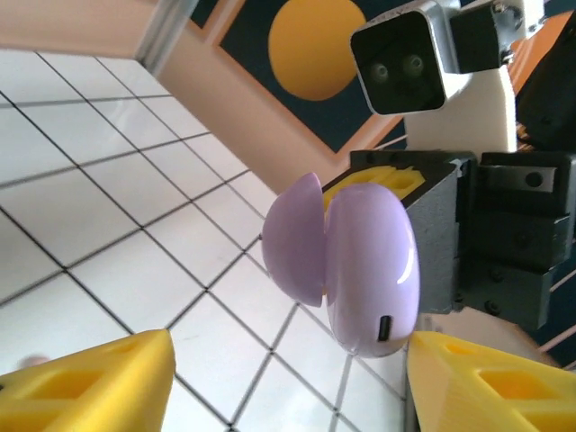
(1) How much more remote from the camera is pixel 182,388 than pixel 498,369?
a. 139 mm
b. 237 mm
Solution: b
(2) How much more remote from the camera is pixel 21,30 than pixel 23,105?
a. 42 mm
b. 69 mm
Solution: b
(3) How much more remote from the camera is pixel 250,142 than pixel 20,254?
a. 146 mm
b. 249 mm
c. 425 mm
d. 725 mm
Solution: c
